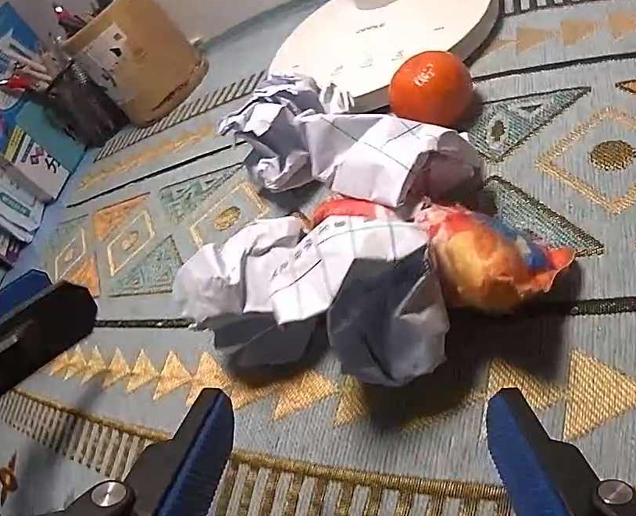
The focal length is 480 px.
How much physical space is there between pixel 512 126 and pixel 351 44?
12.9 centimetres

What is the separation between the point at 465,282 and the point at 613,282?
58 millimetres

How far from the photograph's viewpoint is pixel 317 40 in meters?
0.305

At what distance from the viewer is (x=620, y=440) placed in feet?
0.360

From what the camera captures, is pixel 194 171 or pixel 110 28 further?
pixel 110 28

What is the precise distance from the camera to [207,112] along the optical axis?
14.83 inches

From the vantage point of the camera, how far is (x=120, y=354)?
261 mm

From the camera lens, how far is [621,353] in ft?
0.404

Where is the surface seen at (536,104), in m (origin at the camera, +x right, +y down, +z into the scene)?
(0.097, -0.070, 0.194)

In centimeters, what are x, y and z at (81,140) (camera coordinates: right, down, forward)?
(-29.2, -14.4, 53.1)

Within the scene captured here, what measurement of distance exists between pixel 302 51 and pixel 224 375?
0.218 m

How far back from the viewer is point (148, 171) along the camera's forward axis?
1.244 ft

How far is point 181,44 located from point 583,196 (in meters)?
0.383

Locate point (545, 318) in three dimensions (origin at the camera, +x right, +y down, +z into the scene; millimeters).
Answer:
(74, 19, 143)

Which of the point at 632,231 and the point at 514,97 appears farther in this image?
the point at 514,97

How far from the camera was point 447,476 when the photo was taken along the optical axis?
13.3 centimetres

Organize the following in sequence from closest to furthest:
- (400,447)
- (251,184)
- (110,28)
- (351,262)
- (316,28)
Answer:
(351,262) < (400,447) < (251,184) < (316,28) < (110,28)

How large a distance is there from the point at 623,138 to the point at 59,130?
22.06 inches

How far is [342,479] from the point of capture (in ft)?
0.496

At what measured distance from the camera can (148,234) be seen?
31.8 centimetres

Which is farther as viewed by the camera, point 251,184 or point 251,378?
point 251,184

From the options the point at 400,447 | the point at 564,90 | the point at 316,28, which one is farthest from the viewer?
the point at 316,28

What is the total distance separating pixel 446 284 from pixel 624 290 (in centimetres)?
6.3
